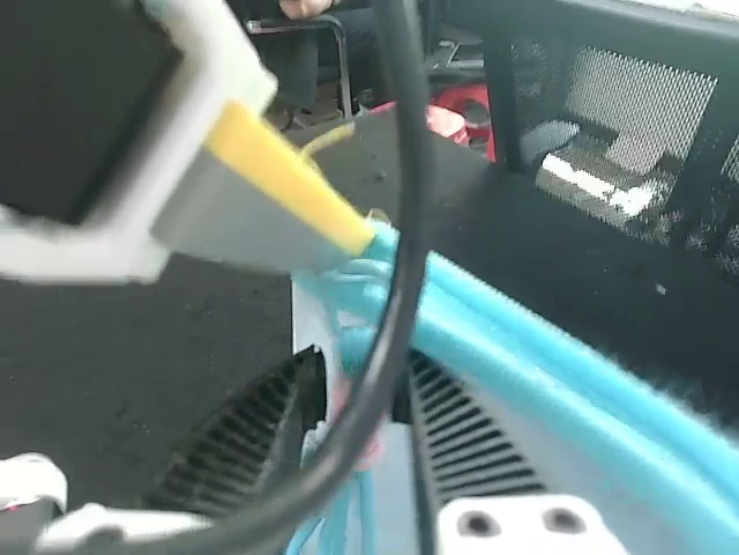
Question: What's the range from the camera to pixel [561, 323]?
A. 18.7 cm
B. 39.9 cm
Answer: B

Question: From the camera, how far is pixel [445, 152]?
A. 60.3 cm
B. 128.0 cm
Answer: A

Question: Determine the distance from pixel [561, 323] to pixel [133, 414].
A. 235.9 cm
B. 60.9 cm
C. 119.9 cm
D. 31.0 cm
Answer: D

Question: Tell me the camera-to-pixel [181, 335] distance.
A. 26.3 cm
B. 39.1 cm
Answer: B

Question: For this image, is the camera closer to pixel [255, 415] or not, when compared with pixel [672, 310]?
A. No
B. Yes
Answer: B

